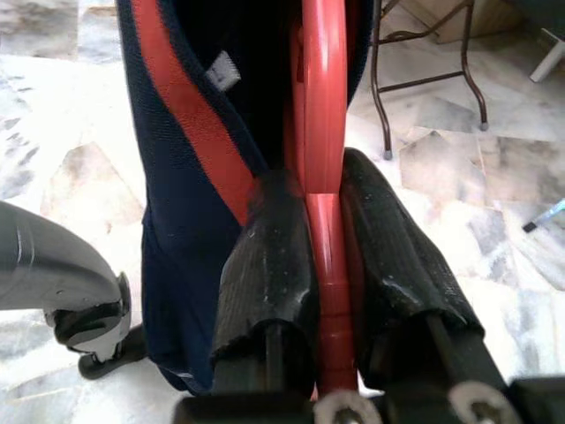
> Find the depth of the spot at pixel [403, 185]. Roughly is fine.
1.11m.
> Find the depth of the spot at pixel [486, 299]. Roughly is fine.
0.93m.
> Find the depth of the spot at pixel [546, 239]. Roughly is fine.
1.06m.
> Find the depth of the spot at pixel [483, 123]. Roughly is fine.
1.30m.
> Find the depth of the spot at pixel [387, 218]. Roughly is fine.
0.07m.
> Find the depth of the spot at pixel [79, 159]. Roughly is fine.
1.01m.
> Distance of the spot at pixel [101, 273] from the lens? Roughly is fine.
0.41m.
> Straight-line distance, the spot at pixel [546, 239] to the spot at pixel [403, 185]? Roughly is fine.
0.45m.
